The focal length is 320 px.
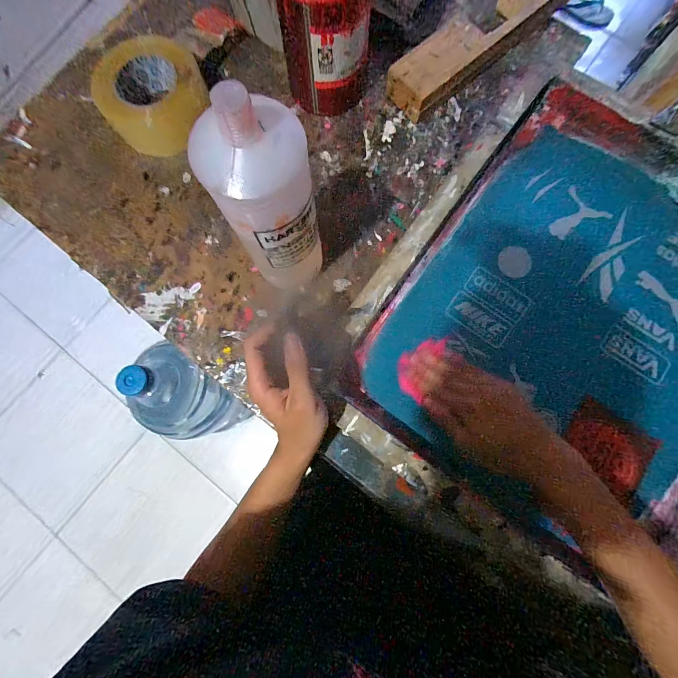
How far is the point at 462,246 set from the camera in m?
0.42

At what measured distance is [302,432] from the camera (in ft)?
0.96

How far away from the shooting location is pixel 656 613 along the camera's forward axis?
26.7 centimetres

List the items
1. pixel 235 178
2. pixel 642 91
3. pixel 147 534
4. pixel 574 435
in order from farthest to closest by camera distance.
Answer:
pixel 147 534, pixel 642 91, pixel 574 435, pixel 235 178

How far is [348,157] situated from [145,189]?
0.937 feet

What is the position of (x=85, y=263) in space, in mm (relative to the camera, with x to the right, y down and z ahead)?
(-340, -102, 428)

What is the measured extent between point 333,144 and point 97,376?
1090mm

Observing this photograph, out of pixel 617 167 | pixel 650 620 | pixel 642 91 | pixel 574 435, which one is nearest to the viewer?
pixel 650 620

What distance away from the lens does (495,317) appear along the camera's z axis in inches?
15.83

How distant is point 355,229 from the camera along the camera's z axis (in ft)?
1.40

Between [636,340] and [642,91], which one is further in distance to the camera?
[642,91]

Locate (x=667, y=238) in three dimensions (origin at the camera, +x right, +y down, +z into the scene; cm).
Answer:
(43.0, -13.1, 41.8)

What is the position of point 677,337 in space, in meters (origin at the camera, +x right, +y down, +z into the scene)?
(0.421, -0.002, 0.397)

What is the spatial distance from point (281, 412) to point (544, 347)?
13.06 inches

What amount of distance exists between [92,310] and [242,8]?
976mm

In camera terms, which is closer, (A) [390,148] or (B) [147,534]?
(A) [390,148]

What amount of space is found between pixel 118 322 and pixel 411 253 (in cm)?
116.4

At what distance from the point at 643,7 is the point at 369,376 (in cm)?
205.1

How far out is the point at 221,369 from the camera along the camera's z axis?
400 millimetres

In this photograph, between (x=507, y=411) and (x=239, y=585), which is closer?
(x=239, y=585)

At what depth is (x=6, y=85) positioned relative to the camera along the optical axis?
1.02m

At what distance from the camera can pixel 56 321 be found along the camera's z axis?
0.97 metres

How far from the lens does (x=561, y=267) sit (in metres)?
0.41
